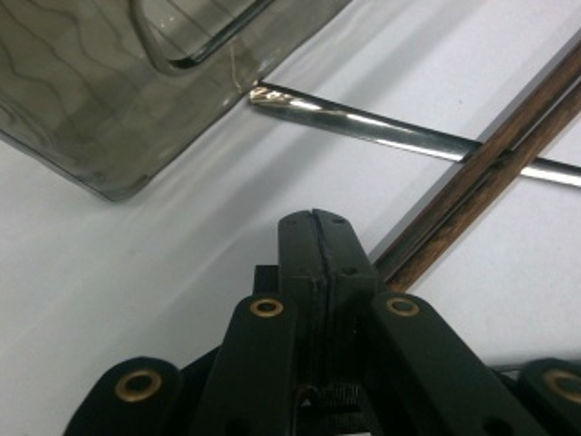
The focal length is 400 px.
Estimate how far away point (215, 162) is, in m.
0.12
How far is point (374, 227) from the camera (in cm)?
11.5
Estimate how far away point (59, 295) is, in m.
0.12
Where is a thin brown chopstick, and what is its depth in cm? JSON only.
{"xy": [547, 109], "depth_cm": 12.1}
